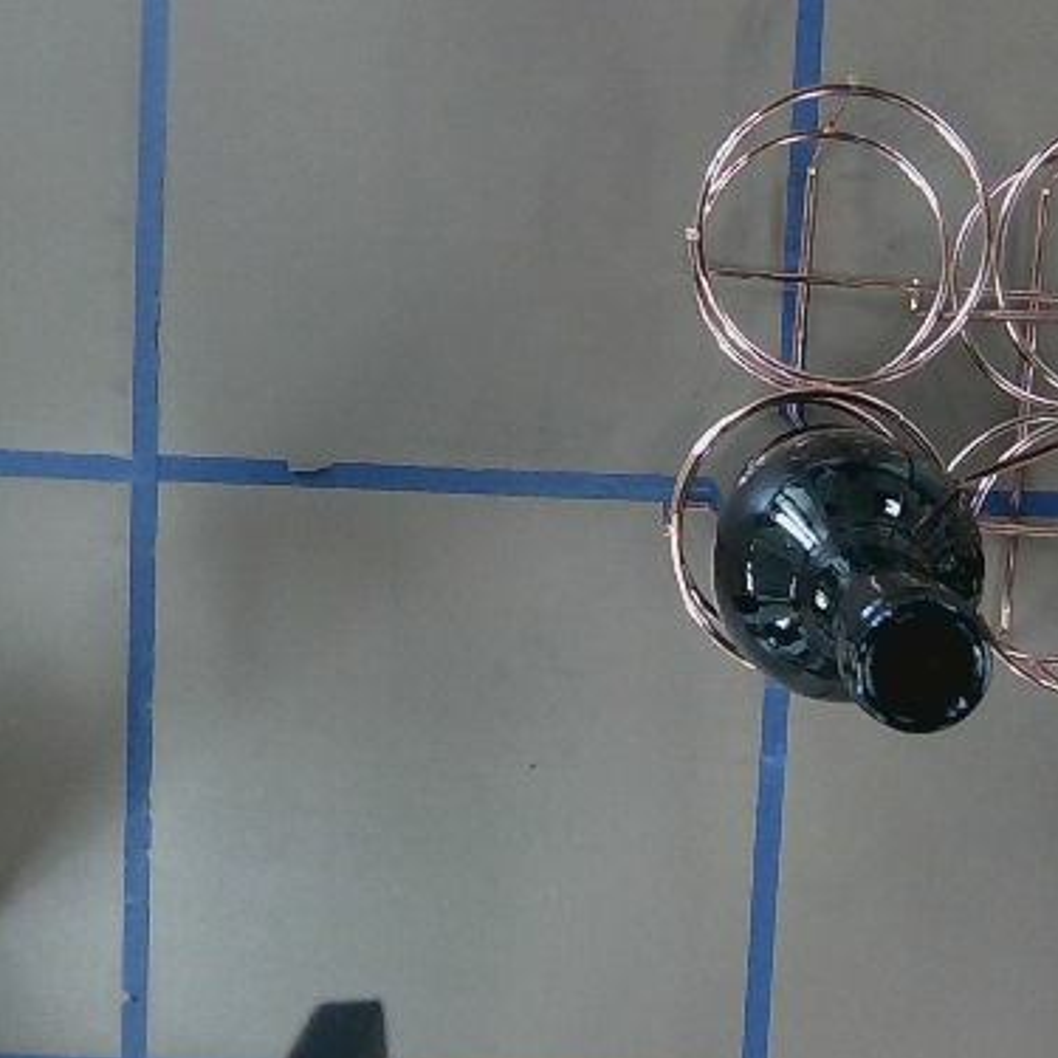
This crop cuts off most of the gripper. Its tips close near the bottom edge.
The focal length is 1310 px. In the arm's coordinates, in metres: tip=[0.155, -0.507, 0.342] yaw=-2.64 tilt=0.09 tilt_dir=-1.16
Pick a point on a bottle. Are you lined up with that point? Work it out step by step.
Bottle: pixel (878, 593)
Spot straight below the gripper: (708, 673)
Error right in the picture ≈ 0.030 m
Error up in the picture ≈ 0.044 m
Picture right, in the arm's axes = (cos(yaw), sin(yaw)) = (cos(-2.64), sin(-2.64)) = (-0.877, -0.481)
Picture up, in the arm's axes = (-sin(yaw), cos(yaw)) = (0.481, -0.877)
Move = error right · picture right + error up · picture up = 0.030 · (-0.877, -0.481) + 0.044 · (0.481, -0.877) = (-0.005, -0.053) m
Goal = tip + move = (0.155, -0.507) + (-0.005, -0.053) = (0.150, -0.560) m
Distance to move = √((-0.005)² + (-0.053)²) = 0.053 m
Lined up (within 0.02 m)? 0.053 ≥ 0.02, so no
